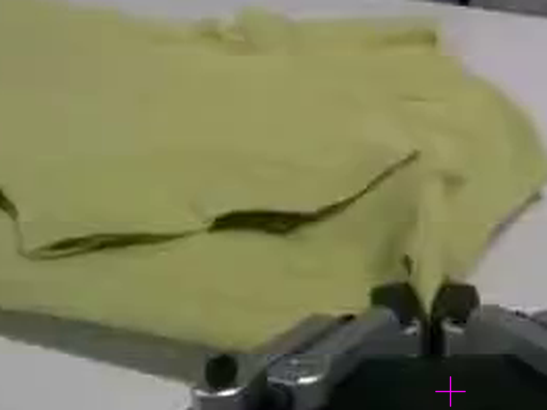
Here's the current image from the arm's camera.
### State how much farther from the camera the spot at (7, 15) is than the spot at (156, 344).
22.4 cm

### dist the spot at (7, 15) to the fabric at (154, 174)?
23.0 cm

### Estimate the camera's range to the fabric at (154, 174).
34.5 cm

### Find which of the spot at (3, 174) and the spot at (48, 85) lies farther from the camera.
the spot at (48, 85)

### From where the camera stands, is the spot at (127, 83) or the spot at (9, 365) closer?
the spot at (9, 365)

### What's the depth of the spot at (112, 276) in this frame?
28.7 cm

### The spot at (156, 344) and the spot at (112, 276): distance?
3.4 cm

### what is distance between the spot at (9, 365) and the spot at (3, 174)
11.3 cm

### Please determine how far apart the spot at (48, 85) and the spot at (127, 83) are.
4.5 cm

